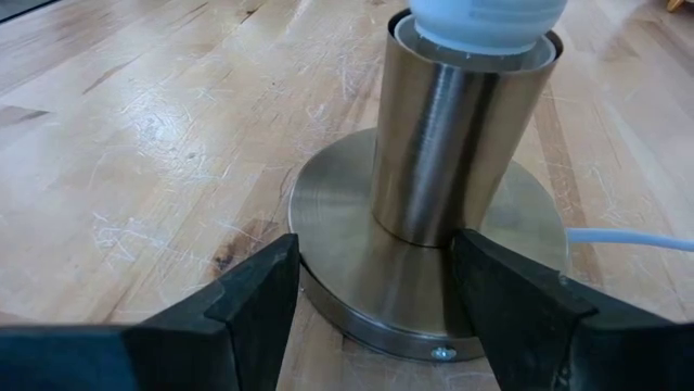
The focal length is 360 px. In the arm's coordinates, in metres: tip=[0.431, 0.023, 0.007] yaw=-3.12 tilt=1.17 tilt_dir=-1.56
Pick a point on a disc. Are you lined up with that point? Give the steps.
Disc: pixel (358, 304)
Going straight down, the gripper lands at: (378, 256)
Offset right in the picture ≈ -0.006 m
Offset up in the picture ≈ -0.017 m
Picture right, in the arm's axes = (cos(yaw), sin(yaw)) = (cos(-3.12), sin(-3.12)) = (-1.000, -0.022)
Picture up, in the arm's axes = (-sin(yaw), cos(yaw)) = (0.022, -1.000)
Move = offset right × picture right + offset up × picture up = -0.006 × (-1.000, -0.022) + (-0.017) × (0.022, -1.000) = (0.006, 0.017) m
Target = tip + move = (0.431, 0.023) + (0.006, 0.017) = (0.437, 0.040) m
Distance to move = √(0.006² + 0.017²) = 0.018 m
Lined up (within 0.02 m)? 0.018 < 0.02, so yes
